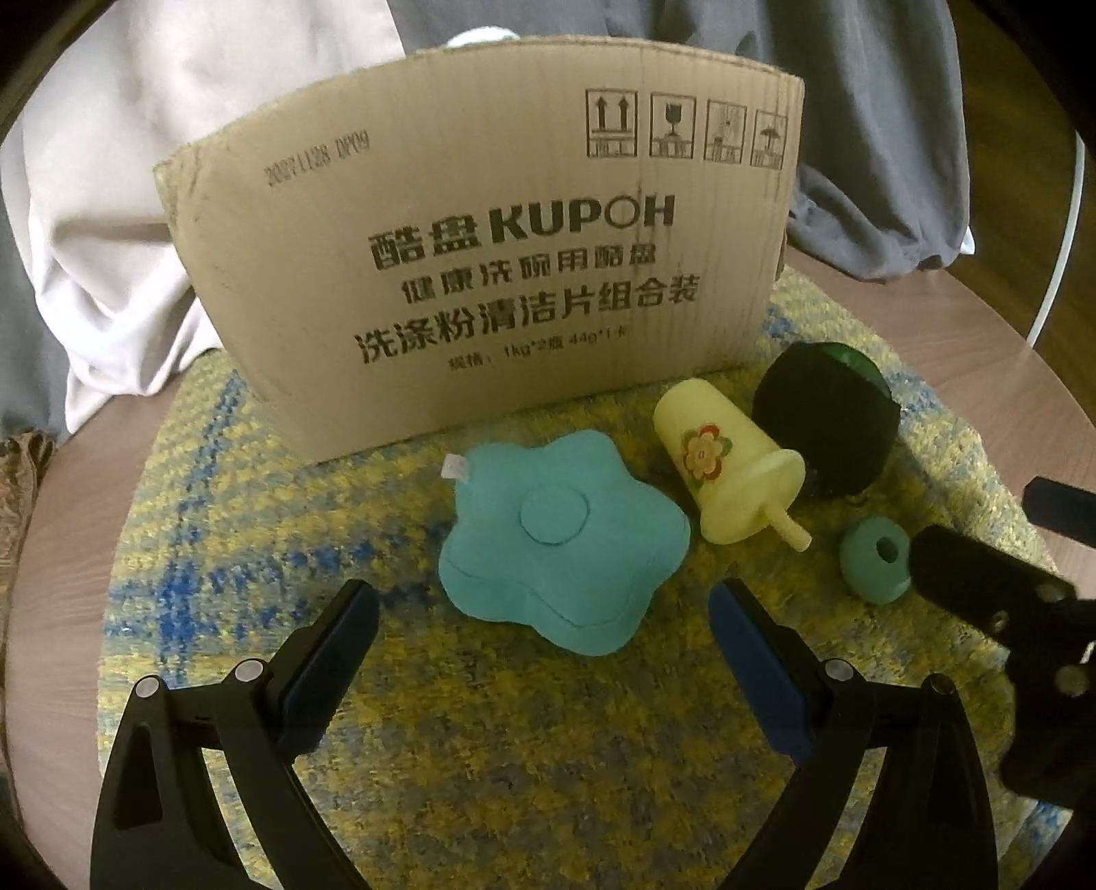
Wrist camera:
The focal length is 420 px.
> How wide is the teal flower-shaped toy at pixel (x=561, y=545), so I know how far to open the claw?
Roughly 7.3 centimeters.
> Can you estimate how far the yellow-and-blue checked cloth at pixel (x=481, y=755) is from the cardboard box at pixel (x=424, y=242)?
Roughly 15.8 centimeters.
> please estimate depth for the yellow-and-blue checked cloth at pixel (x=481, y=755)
Roughly 10.3 centimeters.
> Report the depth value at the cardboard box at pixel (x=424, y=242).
Roughly 11.6 centimeters.
